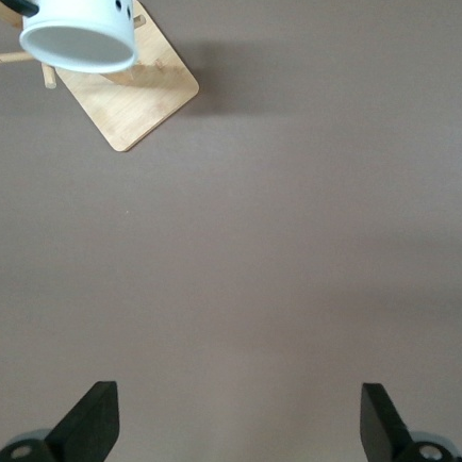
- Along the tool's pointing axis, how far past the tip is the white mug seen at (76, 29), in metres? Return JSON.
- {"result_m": 0.186}
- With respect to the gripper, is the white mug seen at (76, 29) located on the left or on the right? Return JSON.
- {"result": "left"}
